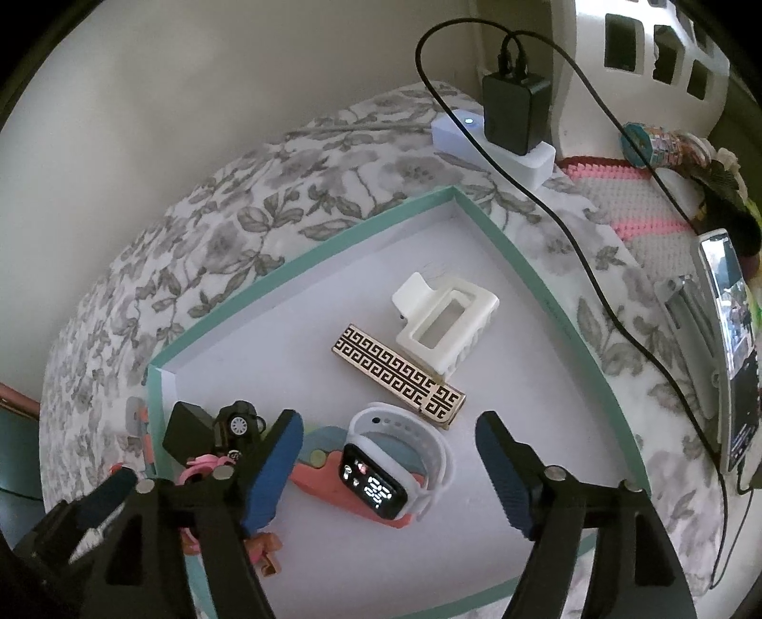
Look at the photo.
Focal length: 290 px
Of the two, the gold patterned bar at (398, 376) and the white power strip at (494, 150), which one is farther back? Between the gold patterned bar at (398, 376) and the white power strip at (494, 150), the object deeper in the scene is the white power strip.
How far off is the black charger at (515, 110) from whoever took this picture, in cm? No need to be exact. The camera is separated from the black charger at (515, 110) by 15 cm.
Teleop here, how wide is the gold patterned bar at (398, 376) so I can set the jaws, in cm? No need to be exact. The gold patterned bar at (398, 376) is approximately 2 cm in width.
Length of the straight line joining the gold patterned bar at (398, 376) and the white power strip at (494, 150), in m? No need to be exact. A string stretched from the gold patterned bar at (398, 376) to the white power strip at (494, 150) would measure 0.19 m.
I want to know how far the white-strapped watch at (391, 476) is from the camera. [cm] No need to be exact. The range from the camera to the white-strapped watch at (391, 476) is 10 cm.
